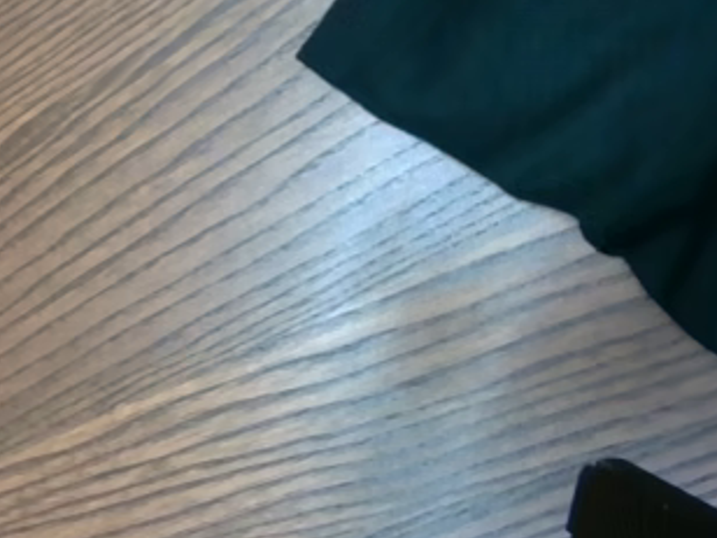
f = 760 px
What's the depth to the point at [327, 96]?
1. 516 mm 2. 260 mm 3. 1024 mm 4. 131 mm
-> 2
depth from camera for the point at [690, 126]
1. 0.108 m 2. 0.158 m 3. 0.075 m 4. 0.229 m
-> 4
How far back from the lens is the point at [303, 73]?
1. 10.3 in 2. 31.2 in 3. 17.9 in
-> 1
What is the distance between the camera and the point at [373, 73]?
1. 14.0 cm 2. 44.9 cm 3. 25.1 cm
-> 3
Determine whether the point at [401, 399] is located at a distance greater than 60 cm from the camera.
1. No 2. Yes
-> 1
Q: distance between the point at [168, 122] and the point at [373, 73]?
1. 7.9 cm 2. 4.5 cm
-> 1
